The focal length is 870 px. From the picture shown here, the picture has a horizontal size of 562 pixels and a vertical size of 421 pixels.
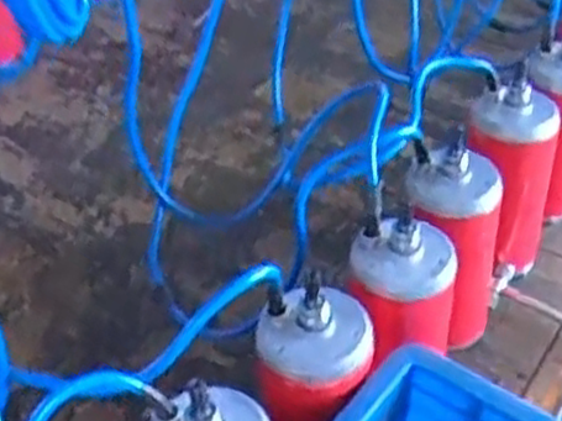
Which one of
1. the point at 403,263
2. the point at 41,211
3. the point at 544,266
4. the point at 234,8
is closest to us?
the point at 403,263

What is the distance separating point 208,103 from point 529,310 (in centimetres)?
45.1

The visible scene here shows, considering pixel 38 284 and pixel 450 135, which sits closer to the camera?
pixel 38 284

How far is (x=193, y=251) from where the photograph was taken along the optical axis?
832 mm

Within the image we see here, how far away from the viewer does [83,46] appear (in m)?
1.157

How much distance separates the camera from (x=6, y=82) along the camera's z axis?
41.54 inches

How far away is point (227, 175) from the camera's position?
93.8 centimetres

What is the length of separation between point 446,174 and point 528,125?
99 millimetres

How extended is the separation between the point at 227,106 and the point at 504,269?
407 mm

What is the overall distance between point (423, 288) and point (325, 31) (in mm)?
625

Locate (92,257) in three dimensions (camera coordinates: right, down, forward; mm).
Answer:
(-181, 46, 853)

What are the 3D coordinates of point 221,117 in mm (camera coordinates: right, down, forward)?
(-67, -106, 1015)

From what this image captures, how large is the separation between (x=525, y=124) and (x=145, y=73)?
1.770 ft

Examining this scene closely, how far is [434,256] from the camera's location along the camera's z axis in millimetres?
599

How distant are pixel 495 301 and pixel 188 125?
41.1 centimetres

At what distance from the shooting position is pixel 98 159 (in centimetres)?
97.3

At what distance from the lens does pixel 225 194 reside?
3.053 ft

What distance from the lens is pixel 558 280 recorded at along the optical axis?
802 millimetres

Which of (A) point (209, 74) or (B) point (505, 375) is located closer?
(B) point (505, 375)

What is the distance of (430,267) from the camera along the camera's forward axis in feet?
1.946

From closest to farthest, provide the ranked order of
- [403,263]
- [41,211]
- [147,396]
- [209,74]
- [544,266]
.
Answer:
[147,396], [403,263], [544,266], [41,211], [209,74]

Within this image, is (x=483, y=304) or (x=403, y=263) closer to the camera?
(x=403, y=263)

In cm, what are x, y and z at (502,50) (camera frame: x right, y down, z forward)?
(27.7, -20.1, 107.9)
